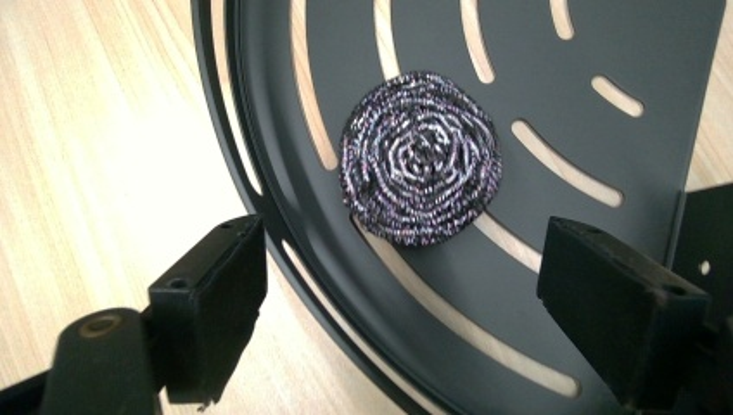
> Which is further off, the steel-wool scourer at pixel (420,158) or pixel (659,73)?
Between the steel-wool scourer at pixel (420,158) and pixel (659,73), the greater distance from the camera belongs to pixel (659,73).
> Which is further off, pixel (151,211) or pixel (609,289)?
Between pixel (151,211) and pixel (609,289), the greater distance from the camera belongs to pixel (151,211).
> Which is further off, pixel (453,334) or pixel (28,106)?
Between pixel (453,334) and pixel (28,106), the greater distance from the camera belongs to pixel (28,106).
